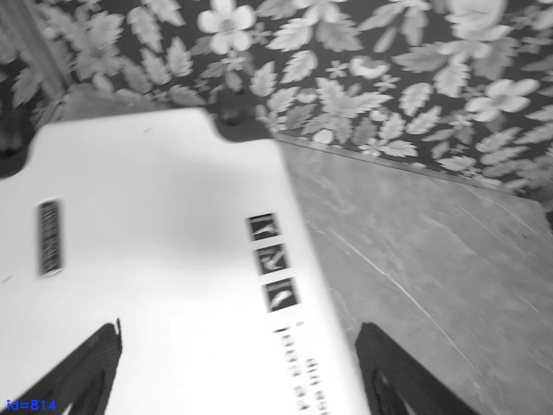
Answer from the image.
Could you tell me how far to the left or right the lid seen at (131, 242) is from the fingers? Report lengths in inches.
Left: 3.7 inches
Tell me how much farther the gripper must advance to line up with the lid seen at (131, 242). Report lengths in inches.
Roughly 4.5 inches
